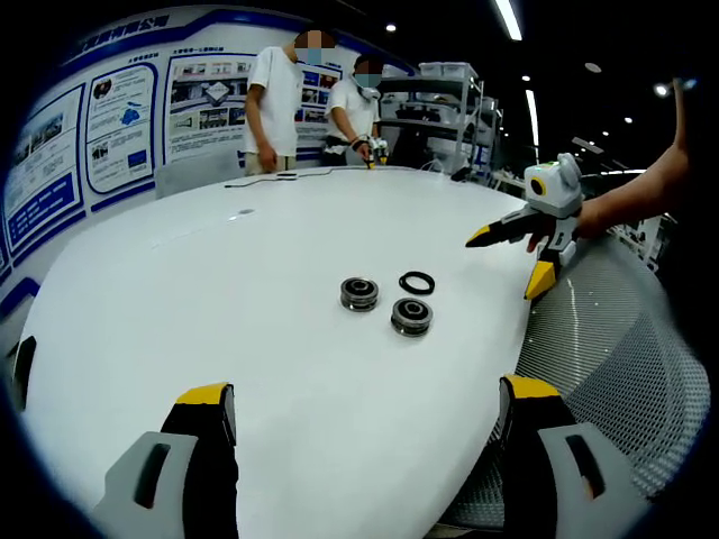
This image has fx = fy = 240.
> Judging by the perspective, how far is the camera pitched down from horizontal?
about 31 degrees
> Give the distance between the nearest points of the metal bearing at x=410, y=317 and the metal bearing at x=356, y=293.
about 2.3 cm
